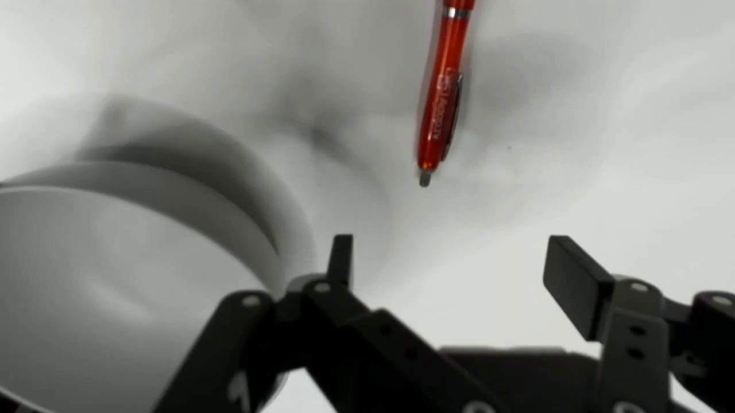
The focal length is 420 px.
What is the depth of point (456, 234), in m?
0.249
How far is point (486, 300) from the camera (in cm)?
27.9
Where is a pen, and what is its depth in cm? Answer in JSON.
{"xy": [444, 109], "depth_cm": 19.7}
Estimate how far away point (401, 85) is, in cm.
20.0
